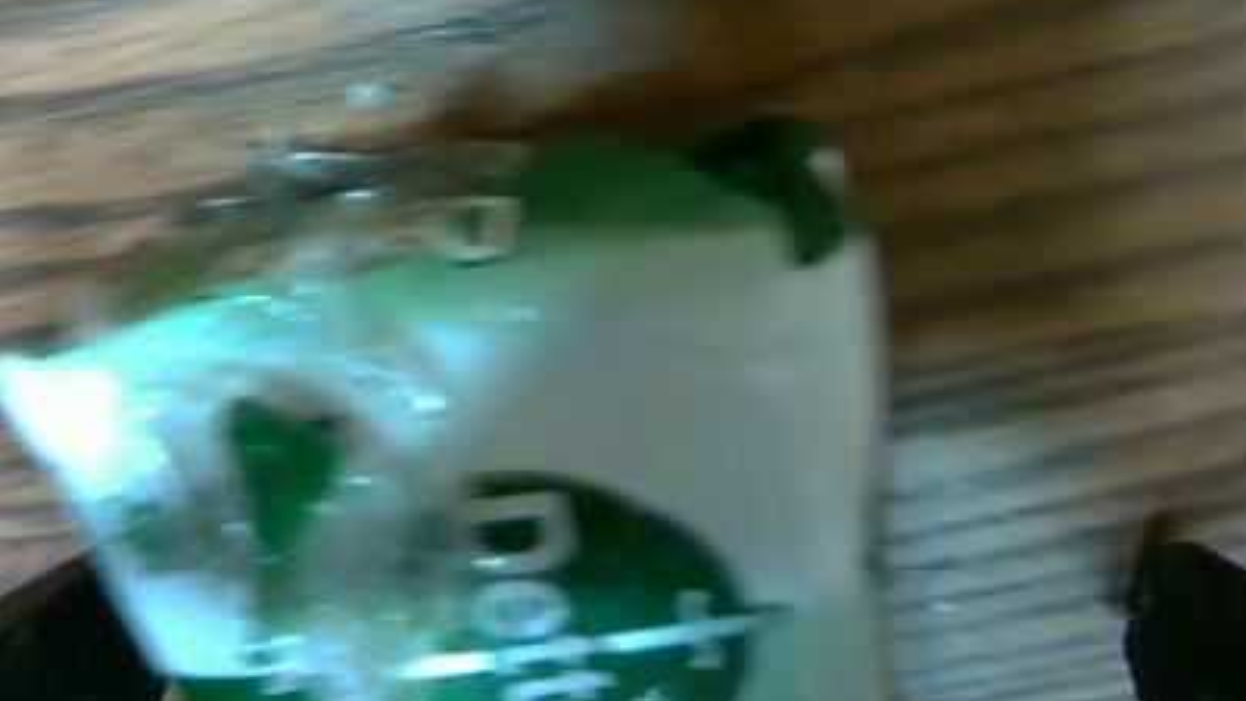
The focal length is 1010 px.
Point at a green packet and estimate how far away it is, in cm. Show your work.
Pixel: (447, 419)
Opposite edges: (54, 484), (873, 456)
Size in the image = √((873 - 54)² + (484 - 456)²) = 819 px
Actual size ≈ 5.3 cm
Distance from the camera = focal length × actual size / size in the image = 1010 × 5.3 / 819 = 6.5 cm
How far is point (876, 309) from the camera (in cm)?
8.6
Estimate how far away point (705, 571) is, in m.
0.063
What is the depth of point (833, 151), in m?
0.080
